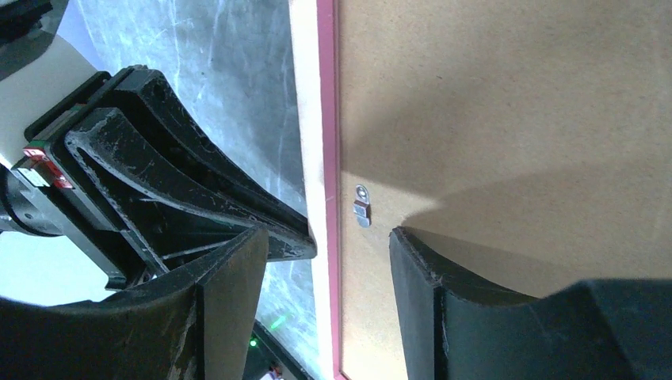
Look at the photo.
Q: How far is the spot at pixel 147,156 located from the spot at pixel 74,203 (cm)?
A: 3.5 centimetres.
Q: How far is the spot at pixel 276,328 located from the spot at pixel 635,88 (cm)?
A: 42.9 centimetres.
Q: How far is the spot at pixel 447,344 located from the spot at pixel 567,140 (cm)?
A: 6.2 centimetres.
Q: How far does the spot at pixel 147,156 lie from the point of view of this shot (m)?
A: 0.148 metres.
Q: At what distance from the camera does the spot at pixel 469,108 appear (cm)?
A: 10.3 centimetres.
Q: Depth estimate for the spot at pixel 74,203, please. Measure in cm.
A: 14.3 centimetres.
